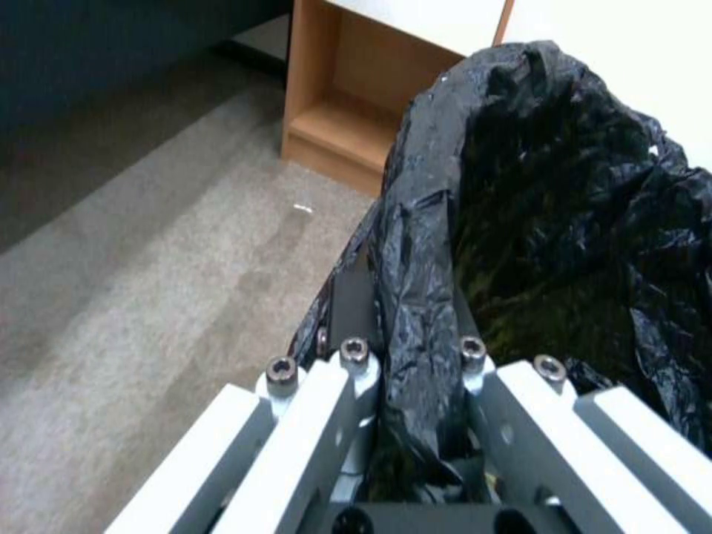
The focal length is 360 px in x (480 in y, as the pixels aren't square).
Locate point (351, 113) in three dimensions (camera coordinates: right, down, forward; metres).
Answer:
(-0.010, -0.297, 0.950)

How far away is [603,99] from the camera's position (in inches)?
6.57

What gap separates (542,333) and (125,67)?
546 millimetres

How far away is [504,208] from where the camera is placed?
0.635 feet

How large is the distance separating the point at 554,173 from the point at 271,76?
1.131 meters

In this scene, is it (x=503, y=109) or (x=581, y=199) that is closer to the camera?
(x=503, y=109)

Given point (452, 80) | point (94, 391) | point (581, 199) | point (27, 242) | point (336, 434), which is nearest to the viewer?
point (336, 434)

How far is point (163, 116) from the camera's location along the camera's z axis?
858 millimetres

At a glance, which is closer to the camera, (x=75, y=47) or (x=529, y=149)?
(x=529, y=149)

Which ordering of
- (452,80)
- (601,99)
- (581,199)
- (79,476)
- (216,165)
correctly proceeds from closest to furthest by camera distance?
(452,80), (601,99), (581,199), (79,476), (216,165)

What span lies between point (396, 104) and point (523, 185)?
0.906 metres

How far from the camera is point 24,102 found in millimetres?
370

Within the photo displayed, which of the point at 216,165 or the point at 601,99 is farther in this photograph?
the point at 216,165

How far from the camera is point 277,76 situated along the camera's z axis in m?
1.175

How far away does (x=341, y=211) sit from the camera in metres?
0.776

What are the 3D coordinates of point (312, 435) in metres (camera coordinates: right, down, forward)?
(-0.008, 0.025, 0.071)

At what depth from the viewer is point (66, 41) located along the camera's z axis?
0.393 m

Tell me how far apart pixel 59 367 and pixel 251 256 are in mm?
284

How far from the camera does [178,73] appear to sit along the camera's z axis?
1.022 meters

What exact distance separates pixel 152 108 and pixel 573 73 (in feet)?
3.117

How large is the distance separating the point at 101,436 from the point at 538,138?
471 millimetres

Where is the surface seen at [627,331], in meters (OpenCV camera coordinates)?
(0.155, 0.029, 0.205)

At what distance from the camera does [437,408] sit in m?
0.084
